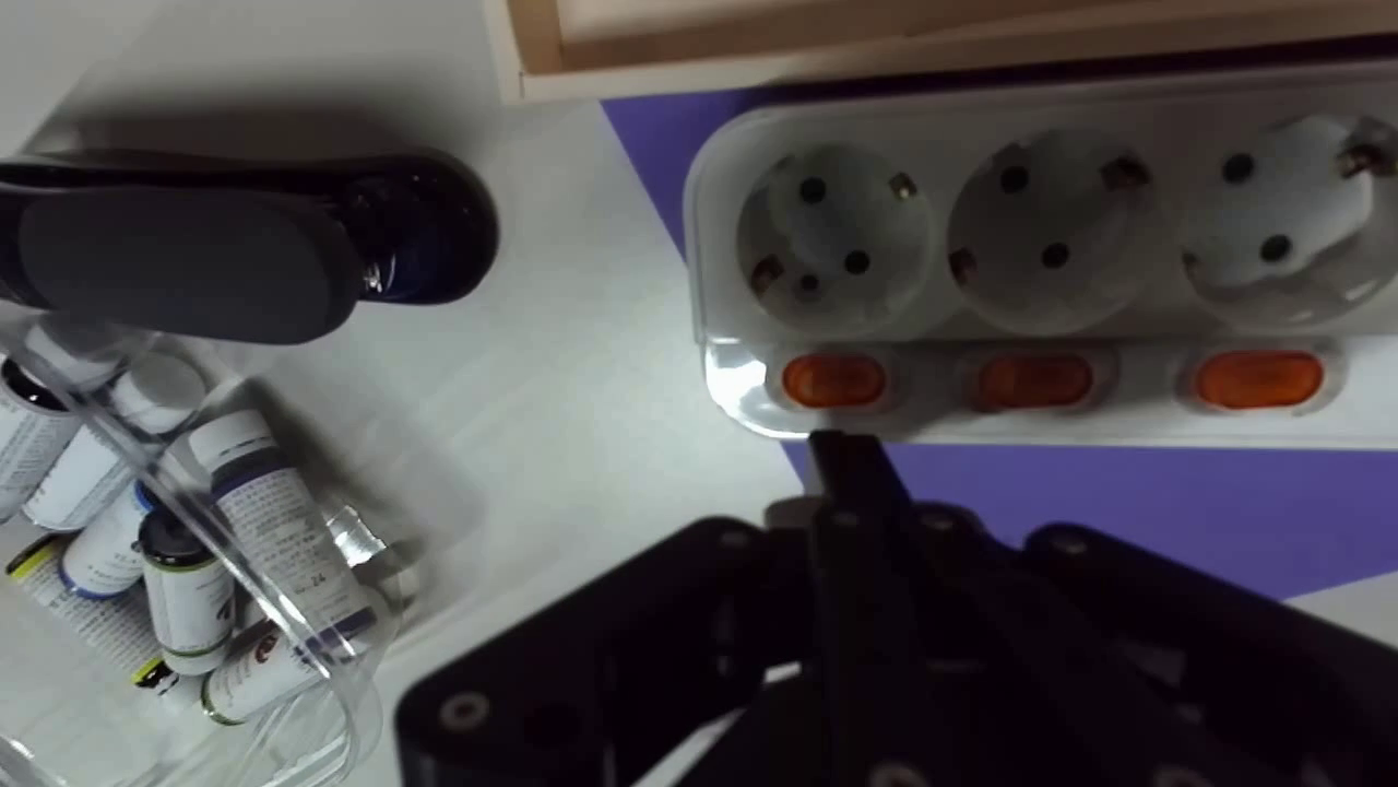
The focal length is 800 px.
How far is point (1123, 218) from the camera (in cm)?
16.3
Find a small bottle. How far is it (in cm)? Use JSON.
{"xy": [157, 391], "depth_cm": 24.2}
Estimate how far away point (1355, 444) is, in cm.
16.2
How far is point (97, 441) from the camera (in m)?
0.246
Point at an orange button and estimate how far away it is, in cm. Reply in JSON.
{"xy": [827, 380], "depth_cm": 17.7}
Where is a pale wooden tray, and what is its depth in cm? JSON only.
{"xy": [580, 47], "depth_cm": 19.0}
